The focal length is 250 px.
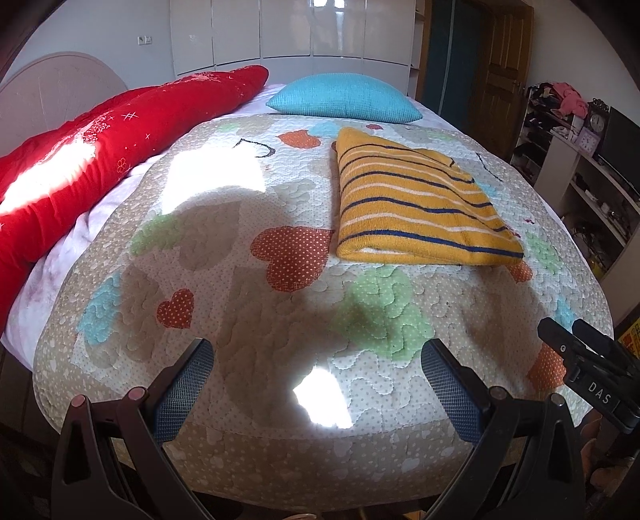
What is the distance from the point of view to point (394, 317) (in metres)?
0.200

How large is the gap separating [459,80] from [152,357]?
3633 mm

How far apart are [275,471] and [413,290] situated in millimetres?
195

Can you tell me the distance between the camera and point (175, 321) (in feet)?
0.620

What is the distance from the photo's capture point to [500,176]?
0.411 m

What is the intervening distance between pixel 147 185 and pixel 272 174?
9.46 inches

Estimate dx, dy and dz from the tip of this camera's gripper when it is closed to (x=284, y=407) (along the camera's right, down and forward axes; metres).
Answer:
(-0.023, 0.064, 0.022)

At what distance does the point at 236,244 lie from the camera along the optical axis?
0.264 meters

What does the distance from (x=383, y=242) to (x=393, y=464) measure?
182mm

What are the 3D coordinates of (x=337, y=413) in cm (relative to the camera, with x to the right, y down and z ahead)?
(1.4, 10.3, 15.1)

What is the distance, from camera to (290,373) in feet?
0.552

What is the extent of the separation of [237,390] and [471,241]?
249 millimetres

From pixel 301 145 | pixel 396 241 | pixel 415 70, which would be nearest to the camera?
pixel 396 241

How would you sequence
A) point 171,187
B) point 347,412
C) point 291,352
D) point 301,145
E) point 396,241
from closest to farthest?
point 347,412
point 291,352
point 396,241
point 171,187
point 301,145

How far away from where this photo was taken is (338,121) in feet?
1.785

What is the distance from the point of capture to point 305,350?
0.180 m

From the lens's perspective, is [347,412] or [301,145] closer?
[347,412]

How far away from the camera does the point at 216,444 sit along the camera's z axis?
134 millimetres

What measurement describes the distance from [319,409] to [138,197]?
42.7cm

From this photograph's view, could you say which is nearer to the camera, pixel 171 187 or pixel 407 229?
pixel 407 229

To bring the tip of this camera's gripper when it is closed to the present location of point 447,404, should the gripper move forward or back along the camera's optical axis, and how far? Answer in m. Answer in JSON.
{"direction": "back", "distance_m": 0.051}

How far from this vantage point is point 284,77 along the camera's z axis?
5.294 feet

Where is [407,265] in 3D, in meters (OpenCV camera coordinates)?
(0.091, -0.003, 0.240)

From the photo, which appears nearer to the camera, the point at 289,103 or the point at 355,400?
the point at 355,400

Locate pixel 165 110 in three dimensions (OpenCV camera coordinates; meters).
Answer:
(-0.388, -0.402, 0.441)

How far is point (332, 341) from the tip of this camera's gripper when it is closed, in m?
0.060

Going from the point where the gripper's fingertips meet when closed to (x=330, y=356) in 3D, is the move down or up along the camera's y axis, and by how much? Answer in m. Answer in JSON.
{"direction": "down", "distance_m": 0.032}
